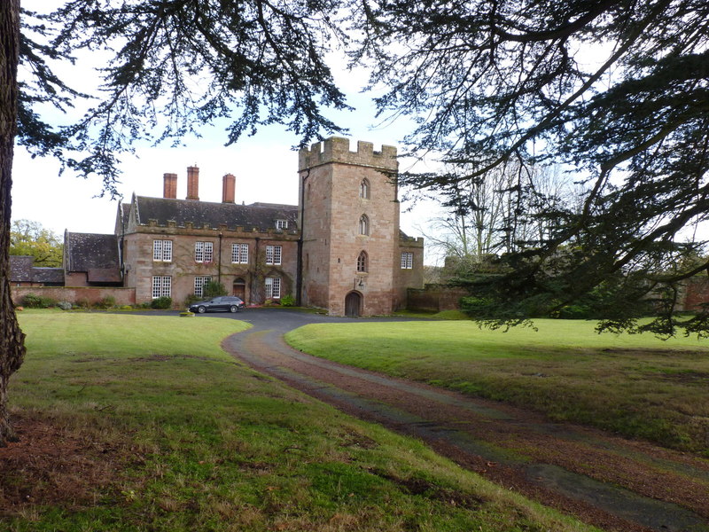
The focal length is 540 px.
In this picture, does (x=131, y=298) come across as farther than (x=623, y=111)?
Yes

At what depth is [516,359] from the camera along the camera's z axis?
17.0m

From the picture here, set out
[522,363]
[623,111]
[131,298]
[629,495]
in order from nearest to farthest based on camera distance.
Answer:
[629,495] < [623,111] < [522,363] < [131,298]

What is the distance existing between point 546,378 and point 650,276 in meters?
3.71

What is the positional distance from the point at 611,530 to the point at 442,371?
9524mm

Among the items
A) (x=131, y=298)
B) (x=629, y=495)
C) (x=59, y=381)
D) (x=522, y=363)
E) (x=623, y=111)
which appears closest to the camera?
(x=629, y=495)

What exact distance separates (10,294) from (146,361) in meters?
9.79

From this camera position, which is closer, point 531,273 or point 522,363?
point 531,273

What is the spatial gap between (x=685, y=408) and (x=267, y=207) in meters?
46.6

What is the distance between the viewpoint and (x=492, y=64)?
9.16 m

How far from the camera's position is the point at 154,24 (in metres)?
8.14

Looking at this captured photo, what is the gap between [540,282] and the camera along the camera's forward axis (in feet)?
35.1

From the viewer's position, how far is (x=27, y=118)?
831 centimetres

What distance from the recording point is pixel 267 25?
8344 millimetres

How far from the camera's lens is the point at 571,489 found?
689 centimetres

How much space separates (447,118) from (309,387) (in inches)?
290

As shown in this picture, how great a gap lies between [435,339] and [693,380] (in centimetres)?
1156

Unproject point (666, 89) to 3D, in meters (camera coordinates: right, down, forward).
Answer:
(4.91, -2.78, 8.52)

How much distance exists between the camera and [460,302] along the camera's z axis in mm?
44531

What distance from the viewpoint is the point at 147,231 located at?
43.8 metres

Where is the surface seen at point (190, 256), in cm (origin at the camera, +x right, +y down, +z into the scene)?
(-1373, -78, 4550)

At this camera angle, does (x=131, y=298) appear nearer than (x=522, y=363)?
No

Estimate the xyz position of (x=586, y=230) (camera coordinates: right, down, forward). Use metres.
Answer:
(4.04, -0.63, 9.45)
